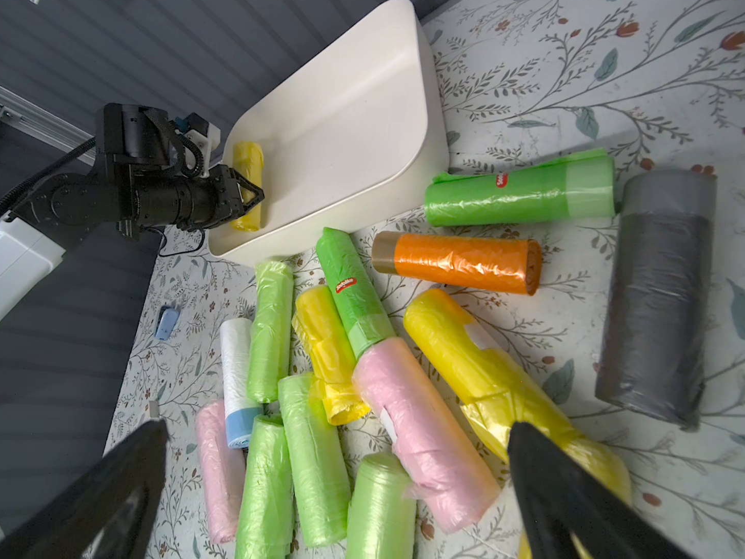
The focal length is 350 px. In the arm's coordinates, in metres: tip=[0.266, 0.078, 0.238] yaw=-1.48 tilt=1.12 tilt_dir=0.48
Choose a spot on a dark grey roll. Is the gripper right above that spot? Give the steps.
Dark grey roll: at (657, 305)
Where the gripper would land: (535, 453)
Offset right in the image ~ 0.094 m
Offset up in the image ~ 0.073 m
Image right, in the arm's axes = (cos(yaw), sin(yaw)) = (cos(-1.48), sin(-1.48)) = (0.091, -0.996)
Image up, in the arm's axes = (-sin(yaw), cos(yaw)) = (0.996, 0.091)
Move = offset right * image right + offset up * image up = 0.094 * (0.091, -0.996) + 0.073 * (0.996, 0.091) = (0.081, -0.087) m
Goal = tip + move = (0.266, 0.078) + (0.081, -0.087) = (0.347, -0.009) m
Distance to move = sqrt(0.081**2 + (-0.087)**2) = 0.119 m
Lined up (within 0.02 m)? 0.119 >= 0.02, so no
